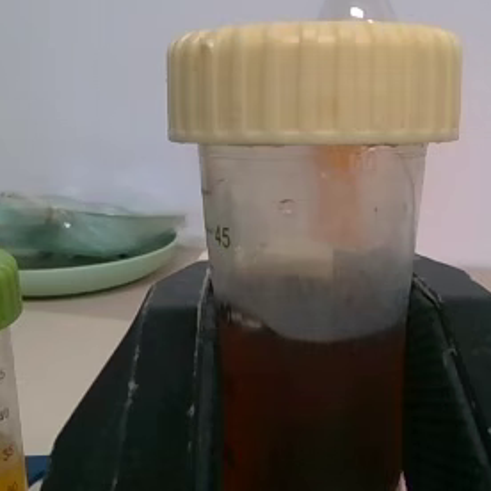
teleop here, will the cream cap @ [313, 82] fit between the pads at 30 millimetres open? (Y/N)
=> Y
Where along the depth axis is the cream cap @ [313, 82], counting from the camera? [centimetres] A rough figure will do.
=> 7 centimetres
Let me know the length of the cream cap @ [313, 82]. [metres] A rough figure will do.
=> 0.03 metres
